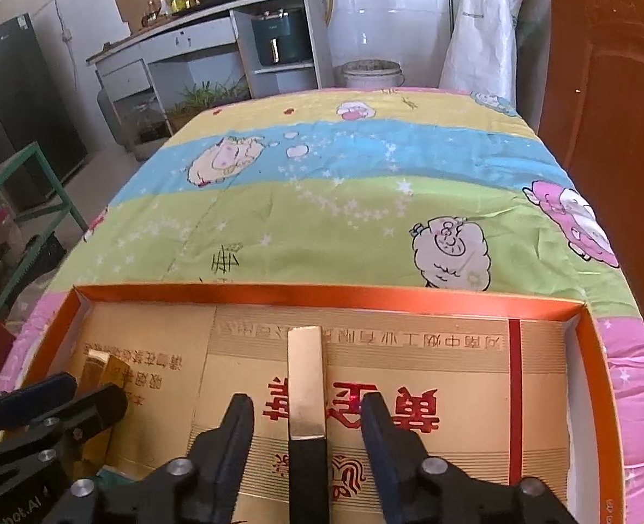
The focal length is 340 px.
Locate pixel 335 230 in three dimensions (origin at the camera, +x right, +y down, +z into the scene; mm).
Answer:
(9, -21, 223)

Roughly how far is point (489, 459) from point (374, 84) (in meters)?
1.555

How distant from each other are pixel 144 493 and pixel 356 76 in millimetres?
1596

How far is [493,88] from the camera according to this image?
0.983 meters

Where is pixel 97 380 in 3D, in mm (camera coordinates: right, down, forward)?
(-112, 54, 131)

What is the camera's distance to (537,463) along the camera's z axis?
102 mm

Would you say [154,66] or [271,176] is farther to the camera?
[154,66]

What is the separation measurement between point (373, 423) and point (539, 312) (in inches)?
3.92

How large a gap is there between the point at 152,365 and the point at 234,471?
0.099m

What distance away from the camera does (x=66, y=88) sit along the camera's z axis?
5.793ft

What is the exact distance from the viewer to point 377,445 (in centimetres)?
8.7

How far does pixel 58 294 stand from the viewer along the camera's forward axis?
0.753 feet

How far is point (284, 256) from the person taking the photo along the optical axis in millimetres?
211

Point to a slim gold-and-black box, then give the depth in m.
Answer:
[308,453], 0.107 m

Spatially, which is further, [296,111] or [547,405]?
[296,111]

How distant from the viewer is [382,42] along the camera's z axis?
1504 mm

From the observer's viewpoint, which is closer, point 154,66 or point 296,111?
point 296,111

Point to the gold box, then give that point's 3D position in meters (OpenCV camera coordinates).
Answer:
[103,370], at (-0.109, 0.050, 0.135)

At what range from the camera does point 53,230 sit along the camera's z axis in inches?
44.93
